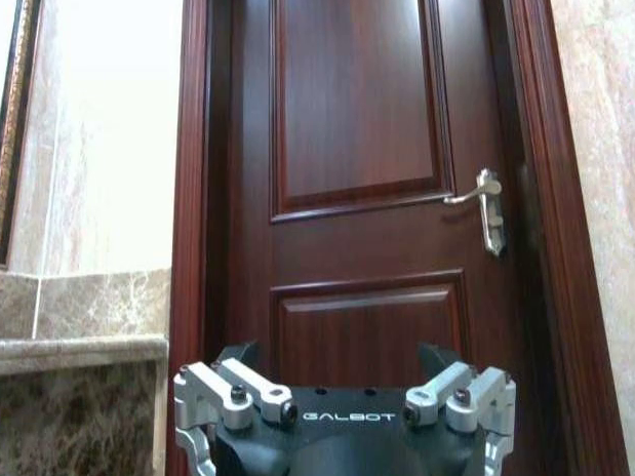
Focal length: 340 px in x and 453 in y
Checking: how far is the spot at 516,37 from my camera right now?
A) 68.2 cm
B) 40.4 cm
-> A) 68.2 cm
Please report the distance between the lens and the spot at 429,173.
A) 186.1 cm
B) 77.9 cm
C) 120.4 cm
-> B) 77.9 cm
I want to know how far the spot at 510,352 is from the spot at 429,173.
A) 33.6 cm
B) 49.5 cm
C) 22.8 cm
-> A) 33.6 cm
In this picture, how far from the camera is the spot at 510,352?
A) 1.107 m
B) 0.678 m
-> B) 0.678 m
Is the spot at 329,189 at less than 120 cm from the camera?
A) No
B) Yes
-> B) Yes
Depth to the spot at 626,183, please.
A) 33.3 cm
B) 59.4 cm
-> B) 59.4 cm
